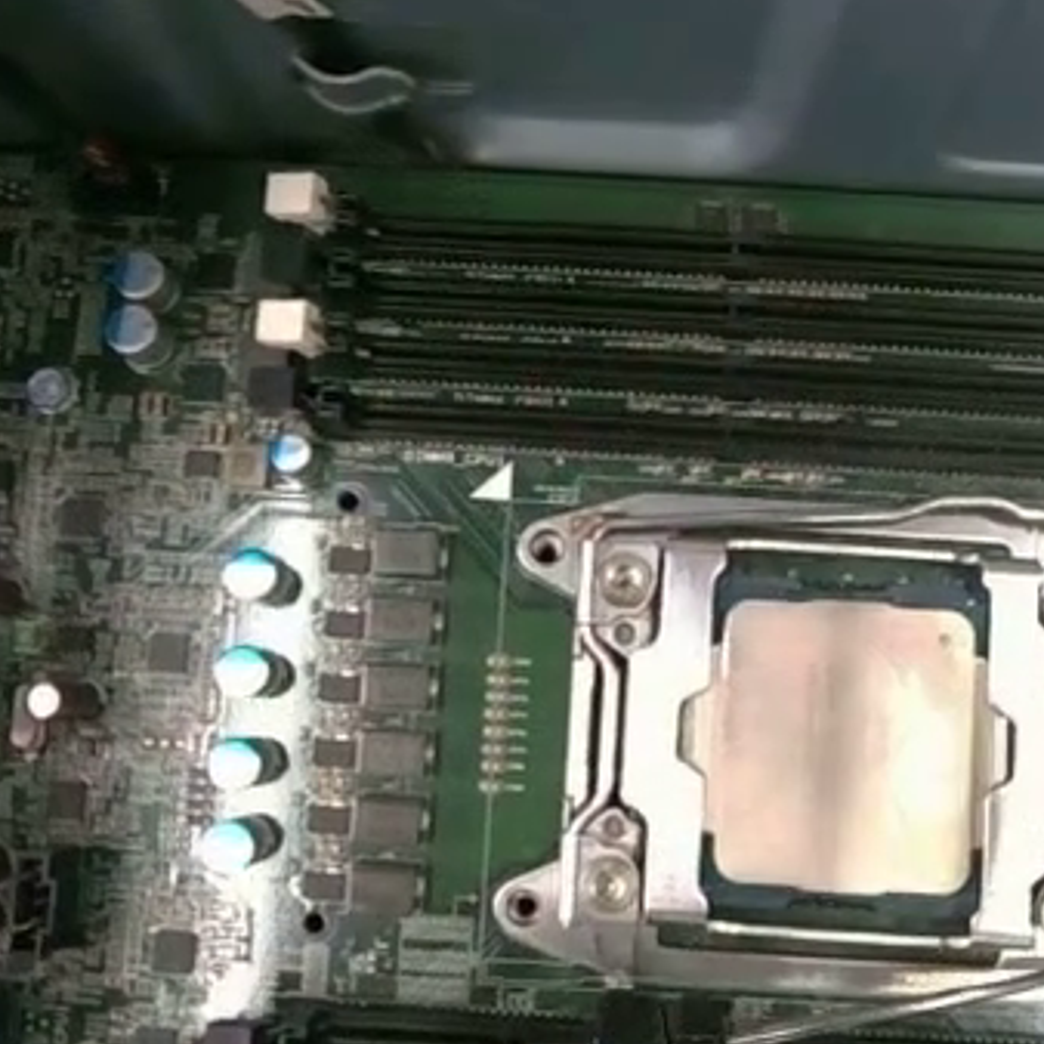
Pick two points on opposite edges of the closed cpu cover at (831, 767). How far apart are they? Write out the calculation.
Physical span ~ 7.5 cm
Edges: (825, 997), (838, 512)
Apparent span = sqrt((838 - 825)**2 + (997 - 512)**2) = 485 px
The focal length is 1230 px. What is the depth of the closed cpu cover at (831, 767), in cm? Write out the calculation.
Depth = focal length * physical span / apparent span = 1230 * 7.5 / 485 = 19.0 cm
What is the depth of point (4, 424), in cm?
19.7
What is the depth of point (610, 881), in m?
0.185
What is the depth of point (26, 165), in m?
0.203
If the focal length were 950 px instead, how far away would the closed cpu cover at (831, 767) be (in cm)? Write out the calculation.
Depth = focal length * physical span / apparent span = 950 * 7.5 / 485 = 14.7 cm
